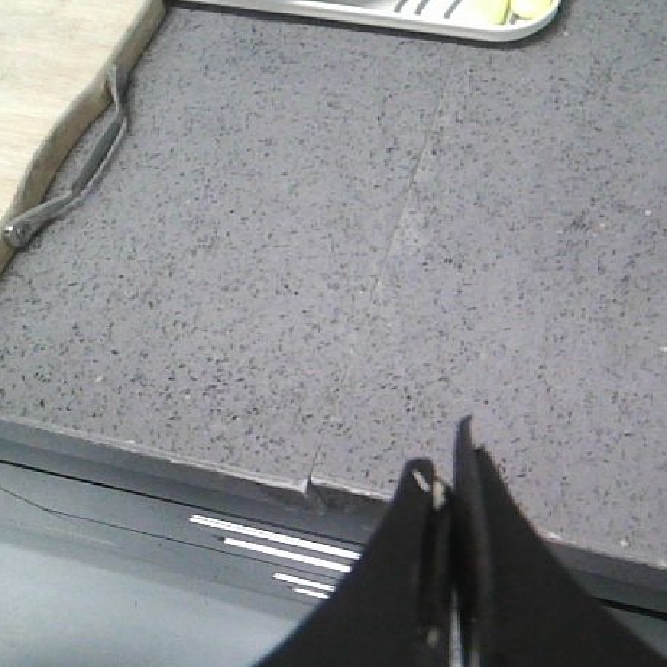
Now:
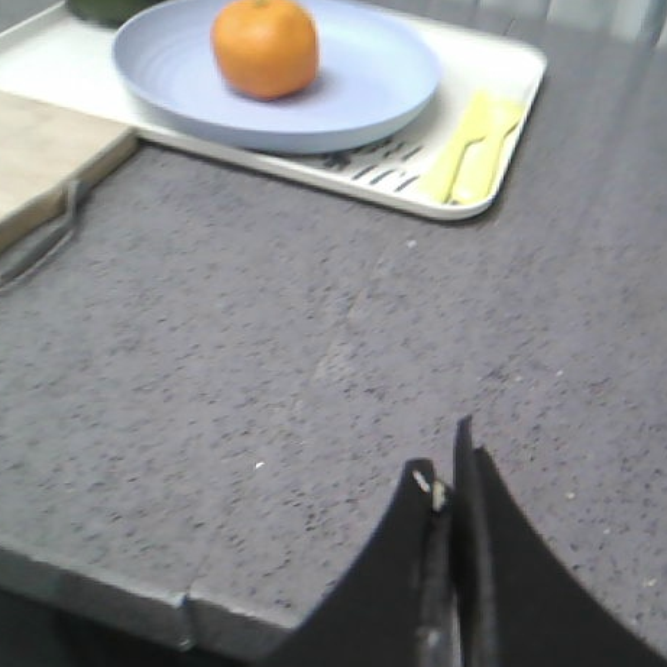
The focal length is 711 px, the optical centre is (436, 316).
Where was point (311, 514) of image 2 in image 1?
[408, 395]
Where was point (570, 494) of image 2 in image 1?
[665, 347]
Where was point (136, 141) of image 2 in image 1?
[163, 2]
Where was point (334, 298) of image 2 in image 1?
[398, 160]
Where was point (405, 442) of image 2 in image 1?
[490, 312]
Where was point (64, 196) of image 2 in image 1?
[107, 86]
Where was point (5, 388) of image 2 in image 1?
[104, 303]
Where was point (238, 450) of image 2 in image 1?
[329, 340]
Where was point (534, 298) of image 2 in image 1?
[615, 125]
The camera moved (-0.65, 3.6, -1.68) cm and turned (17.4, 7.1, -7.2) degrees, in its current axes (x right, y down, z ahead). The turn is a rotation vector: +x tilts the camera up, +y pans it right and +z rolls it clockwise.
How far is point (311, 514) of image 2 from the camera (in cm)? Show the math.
Match in image 1: (408, 395)
Lens distortion: small
With the camera's turn undone = (408, 395) rotated by (-17.4, -7.1, 7.2) degrees = (287, 621)
Shift in y = 621 - 514 = 107 px
Pixels from centre = 621 - 316 = 305 px
Depth = (focal length · move down - pixels from centre · move ahead) / shift = (711 · 3.6 - 305 · (-1.68)) / 107 = (2559.6 - (-512.4)) / 107 = 3072 / 107 = 28.7 cm
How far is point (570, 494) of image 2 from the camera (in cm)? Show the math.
Match in image 1: (665, 347)
Lens distortion: small
With the camera's turn undone = (665, 347) rotated by (-17.4, -7.1, 7.2) degrees = (563, 593)
Shift in y = 593 - 494 = 99 px
Pixels from centre = 593 - 316 = 277 px
Depth = (focal length · move down - pixels from centre · move ahead) / shift = (711 · 3.6 - 277 · (-1.68)) / 99 = (2559.6 - (-465.36)) / 99 = 3024.96 / 99 = 30.6 cm
